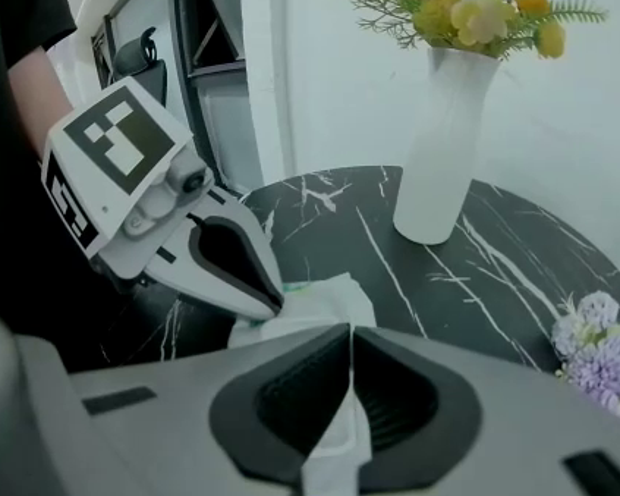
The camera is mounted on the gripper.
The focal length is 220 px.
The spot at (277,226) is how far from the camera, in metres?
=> 0.336 metres.
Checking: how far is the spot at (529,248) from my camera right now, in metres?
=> It's 0.238 metres away.
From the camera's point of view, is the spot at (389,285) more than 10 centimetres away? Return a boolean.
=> true
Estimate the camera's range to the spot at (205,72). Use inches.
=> Approximately 38.1 inches.
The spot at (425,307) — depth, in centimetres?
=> Close to 21.7 centimetres.
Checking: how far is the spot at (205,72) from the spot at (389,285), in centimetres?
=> Approximately 138.9 centimetres.
